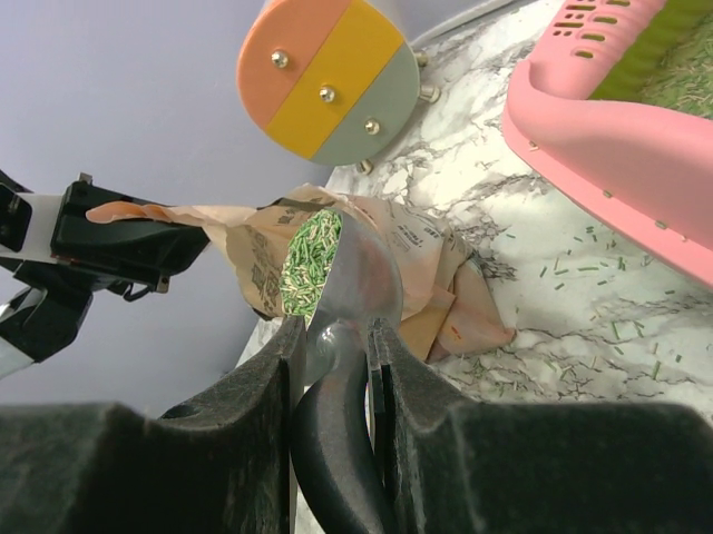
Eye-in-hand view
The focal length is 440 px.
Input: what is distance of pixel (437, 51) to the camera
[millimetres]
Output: Depth: 685 mm.
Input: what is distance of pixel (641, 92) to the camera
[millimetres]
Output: Depth: 334 mm.
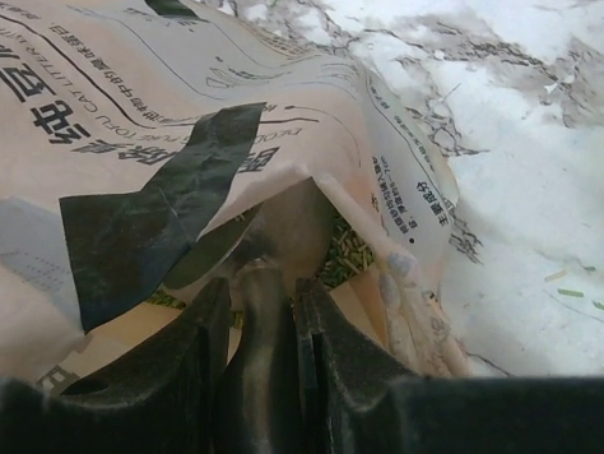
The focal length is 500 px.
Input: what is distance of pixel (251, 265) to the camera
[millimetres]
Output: Depth: 159 mm.
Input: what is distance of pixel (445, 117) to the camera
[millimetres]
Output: Depth: 273 mm.
